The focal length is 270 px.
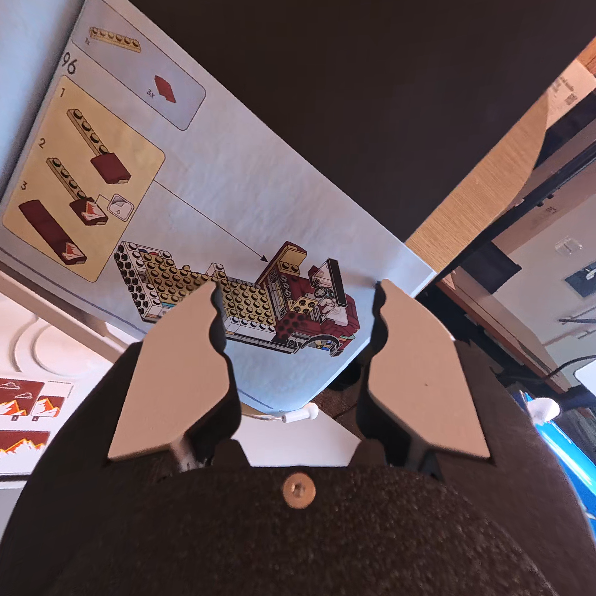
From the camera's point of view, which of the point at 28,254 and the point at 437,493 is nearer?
the point at 437,493

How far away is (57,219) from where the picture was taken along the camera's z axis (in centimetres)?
12.6

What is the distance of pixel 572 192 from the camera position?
3.480 meters

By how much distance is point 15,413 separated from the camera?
0.718 feet

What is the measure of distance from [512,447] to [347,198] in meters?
0.106

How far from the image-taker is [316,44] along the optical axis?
110 millimetres

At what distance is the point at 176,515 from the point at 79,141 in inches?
5.64

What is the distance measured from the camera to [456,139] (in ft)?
0.399

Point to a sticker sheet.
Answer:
[16,428]

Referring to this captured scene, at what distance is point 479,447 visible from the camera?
60mm

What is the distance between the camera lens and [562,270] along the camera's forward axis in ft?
12.038

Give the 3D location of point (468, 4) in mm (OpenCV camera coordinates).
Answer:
(67, -114, 106)

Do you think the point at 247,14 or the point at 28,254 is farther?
the point at 28,254

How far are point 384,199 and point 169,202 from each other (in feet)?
0.323

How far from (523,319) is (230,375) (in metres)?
5.275

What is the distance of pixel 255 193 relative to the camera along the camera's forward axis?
12.1 cm

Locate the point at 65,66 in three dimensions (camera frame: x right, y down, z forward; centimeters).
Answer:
(-9.2, -9.2, 11.0)

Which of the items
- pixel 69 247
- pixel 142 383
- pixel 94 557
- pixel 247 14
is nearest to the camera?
pixel 94 557
